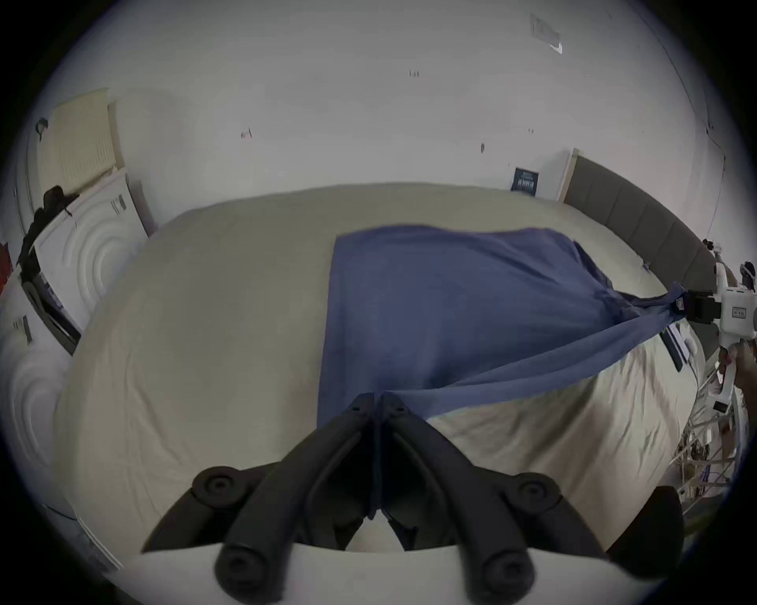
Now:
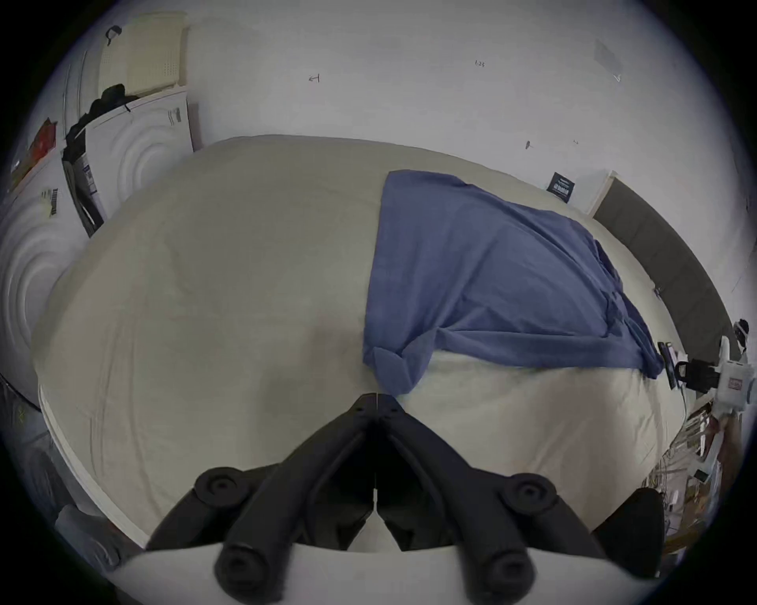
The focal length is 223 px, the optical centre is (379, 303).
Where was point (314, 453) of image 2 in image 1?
on the gripper
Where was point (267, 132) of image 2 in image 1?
[214, 200]
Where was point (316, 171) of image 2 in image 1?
[262, 259]
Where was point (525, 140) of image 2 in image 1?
[479, 144]
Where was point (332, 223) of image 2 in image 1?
[286, 346]
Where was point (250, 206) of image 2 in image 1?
[202, 330]
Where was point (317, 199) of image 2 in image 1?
[266, 308]
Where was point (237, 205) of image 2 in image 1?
[191, 330]
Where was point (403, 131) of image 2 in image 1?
[351, 168]
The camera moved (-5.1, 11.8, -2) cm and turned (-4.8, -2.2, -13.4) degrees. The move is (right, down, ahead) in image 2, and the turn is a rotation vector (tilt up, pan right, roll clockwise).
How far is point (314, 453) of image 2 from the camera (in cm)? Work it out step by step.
Match in image 1: it moves with the camera, so can't triangulate
Depth: about 6.2 cm
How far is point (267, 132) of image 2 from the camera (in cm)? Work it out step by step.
Match in image 1: (214, 200)
Lens distortion: too large to triangulate
Depth: about 73.8 cm
